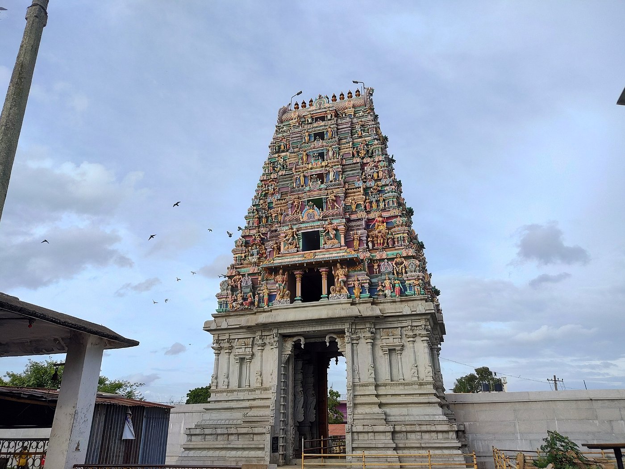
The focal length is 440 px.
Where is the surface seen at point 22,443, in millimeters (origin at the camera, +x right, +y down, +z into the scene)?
(-9679, 6981, 14617)

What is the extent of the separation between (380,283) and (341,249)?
2729 mm

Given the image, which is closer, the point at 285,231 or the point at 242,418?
the point at 242,418

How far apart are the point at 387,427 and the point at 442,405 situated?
314cm

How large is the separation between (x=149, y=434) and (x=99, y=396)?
3.15 metres

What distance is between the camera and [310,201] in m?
27.0

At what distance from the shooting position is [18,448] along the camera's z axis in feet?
52.0

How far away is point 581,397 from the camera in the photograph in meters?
20.0

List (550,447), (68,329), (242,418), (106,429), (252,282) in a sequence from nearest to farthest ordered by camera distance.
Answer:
(68,329), (550,447), (106,429), (242,418), (252,282)

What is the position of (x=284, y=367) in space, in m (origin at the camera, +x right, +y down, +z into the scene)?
(-1.44, 6.73, 22.20)

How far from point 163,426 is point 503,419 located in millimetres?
16425

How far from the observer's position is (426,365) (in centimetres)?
2041

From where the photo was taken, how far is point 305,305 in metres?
22.7

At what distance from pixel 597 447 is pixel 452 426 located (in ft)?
32.3

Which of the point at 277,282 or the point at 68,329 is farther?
the point at 277,282

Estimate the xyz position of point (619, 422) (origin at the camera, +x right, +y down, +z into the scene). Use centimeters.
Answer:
(1347, 826, 1922)

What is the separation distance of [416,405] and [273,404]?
6.63 m

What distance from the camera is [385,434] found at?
19.0 m

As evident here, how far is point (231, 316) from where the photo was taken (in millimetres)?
24219

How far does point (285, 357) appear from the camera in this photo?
876 inches

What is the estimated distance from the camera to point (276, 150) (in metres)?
30.8

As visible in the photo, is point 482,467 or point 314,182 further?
point 314,182

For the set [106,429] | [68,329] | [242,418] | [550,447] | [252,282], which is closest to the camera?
[68,329]
